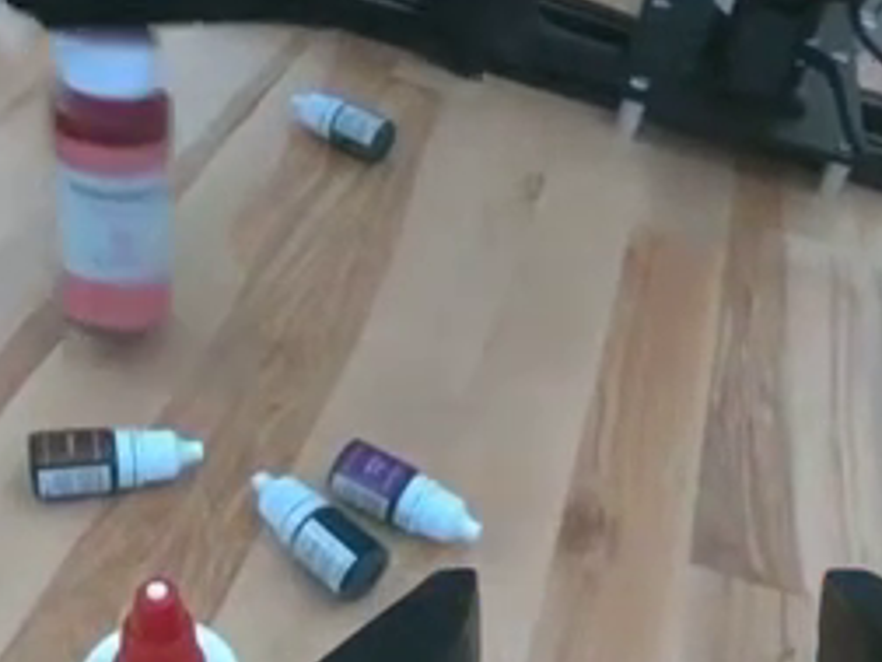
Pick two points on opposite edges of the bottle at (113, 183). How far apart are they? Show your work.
Actual size: about 3.0 cm
Opposite edges: (61, 183), (166, 183)
Size in the image = 166 - 61 = 105 px
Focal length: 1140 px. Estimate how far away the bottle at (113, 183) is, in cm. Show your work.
Depth = focal length * actual size / size in the image = 1140 * 3.0 / 105 = 32.6 cm
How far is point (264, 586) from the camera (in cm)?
32.7
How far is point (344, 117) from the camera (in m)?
0.493
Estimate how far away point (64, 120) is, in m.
0.326
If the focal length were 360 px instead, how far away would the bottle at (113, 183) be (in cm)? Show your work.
Depth = focal length * actual size / size in the image = 360 * 3.0 / 105 = 10.3 cm
